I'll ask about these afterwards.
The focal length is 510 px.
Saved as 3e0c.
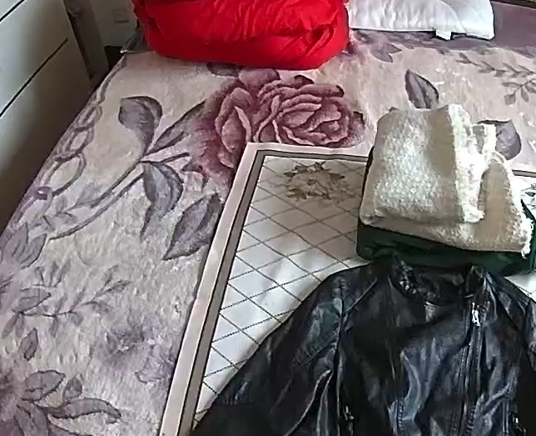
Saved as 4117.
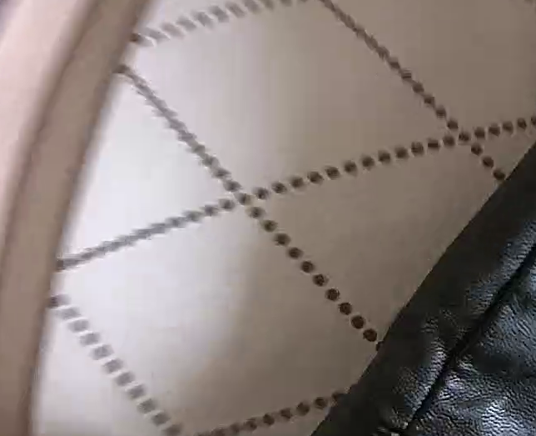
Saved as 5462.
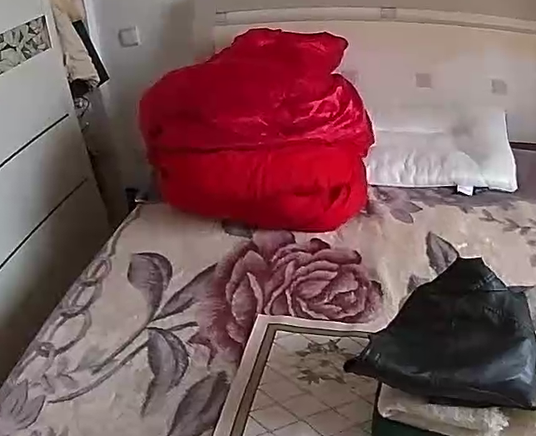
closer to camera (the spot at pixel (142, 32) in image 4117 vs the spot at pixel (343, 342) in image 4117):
the spot at pixel (343, 342) in image 4117
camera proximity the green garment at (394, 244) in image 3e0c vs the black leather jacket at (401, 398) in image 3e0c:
the black leather jacket
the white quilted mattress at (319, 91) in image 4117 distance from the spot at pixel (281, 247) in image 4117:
0.046 metres
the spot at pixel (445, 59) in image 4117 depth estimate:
0.144 metres
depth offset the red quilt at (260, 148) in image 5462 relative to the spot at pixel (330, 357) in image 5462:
0.211 metres
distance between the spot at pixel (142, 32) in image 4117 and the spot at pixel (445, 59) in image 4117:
0.094 metres
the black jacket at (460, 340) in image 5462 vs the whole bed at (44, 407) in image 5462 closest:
the black jacket
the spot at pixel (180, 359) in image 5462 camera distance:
0.594 metres
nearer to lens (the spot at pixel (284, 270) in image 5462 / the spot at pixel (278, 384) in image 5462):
the spot at pixel (278, 384) in image 5462
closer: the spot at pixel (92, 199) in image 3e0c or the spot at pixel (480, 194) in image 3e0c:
the spot at pixel (480, 194) in image 3e0c
